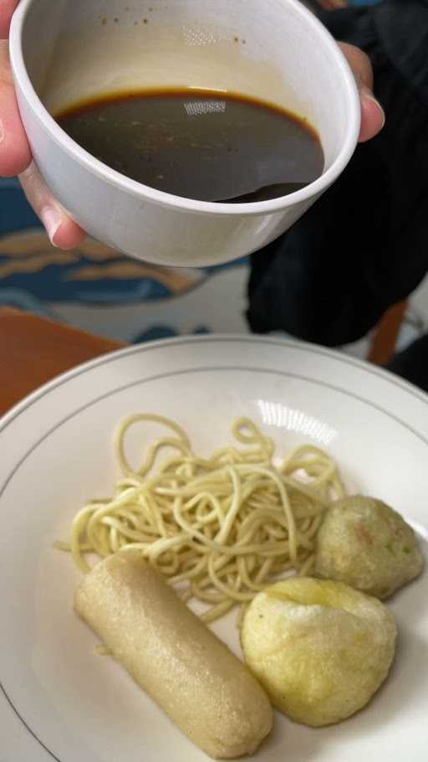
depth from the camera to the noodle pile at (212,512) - 54.3 cm
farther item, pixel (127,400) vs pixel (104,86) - Pixel (127,400)
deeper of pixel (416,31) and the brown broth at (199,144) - Pixel (416,31)
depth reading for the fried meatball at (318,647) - 46.4 cm
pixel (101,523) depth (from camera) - 52.7 cm
